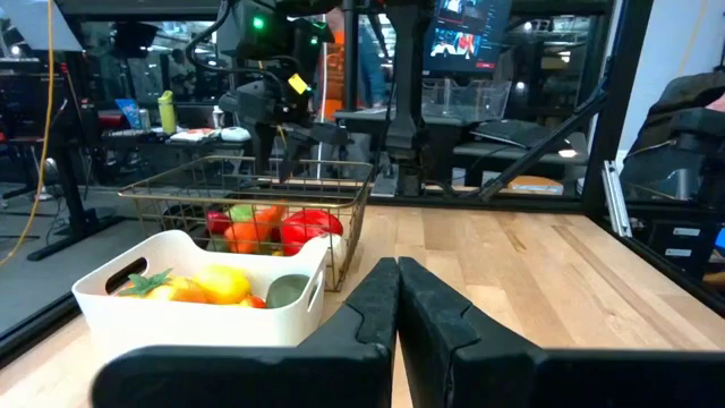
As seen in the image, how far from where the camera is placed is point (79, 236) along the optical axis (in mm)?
2573

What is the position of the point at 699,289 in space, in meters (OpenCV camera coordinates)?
(0.419, 0.103, 0.456)

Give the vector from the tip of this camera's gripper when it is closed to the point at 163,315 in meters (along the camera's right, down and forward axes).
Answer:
(-0.167, 0.065, 0.172)

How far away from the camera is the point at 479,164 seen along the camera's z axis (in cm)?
105.1

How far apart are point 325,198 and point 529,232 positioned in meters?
0.401

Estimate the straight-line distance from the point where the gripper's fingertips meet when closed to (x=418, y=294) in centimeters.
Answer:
2.9

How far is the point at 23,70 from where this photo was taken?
1838 millimetres

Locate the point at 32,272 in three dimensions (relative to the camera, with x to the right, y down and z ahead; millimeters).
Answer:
(-1944, 378, 2114)

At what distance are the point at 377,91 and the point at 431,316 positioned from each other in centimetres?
133.2

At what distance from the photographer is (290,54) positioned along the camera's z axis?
456 mm

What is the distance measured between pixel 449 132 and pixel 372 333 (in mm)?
1050

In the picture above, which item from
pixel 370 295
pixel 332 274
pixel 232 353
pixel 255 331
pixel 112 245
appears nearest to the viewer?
pixel 232 353

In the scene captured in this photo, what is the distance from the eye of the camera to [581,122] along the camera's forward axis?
0.682 m

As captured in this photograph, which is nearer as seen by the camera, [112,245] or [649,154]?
[649,154]

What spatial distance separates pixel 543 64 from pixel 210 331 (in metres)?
3.683

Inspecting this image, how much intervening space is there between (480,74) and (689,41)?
128.2 cm

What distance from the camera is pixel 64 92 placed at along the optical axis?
73.47 inches

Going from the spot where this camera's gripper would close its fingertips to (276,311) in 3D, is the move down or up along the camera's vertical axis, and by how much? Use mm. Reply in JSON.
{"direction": "down", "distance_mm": 58}

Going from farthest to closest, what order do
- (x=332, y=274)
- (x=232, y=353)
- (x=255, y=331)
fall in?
1. (x=332, y=274)
2. (x=255, y=331)
3. (x=232, y=353)

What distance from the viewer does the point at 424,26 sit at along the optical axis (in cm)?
64.6

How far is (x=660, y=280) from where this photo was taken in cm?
49.0

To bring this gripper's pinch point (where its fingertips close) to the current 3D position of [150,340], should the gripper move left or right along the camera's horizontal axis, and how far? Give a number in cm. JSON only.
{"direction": "left", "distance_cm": 18.5}

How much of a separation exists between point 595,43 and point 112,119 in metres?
3.707

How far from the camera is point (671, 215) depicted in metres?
0.705

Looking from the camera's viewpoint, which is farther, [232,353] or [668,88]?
[668,88]

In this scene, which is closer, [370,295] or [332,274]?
[370,295]

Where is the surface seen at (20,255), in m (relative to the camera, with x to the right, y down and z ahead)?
(-2.190, 0.304, 2.305)
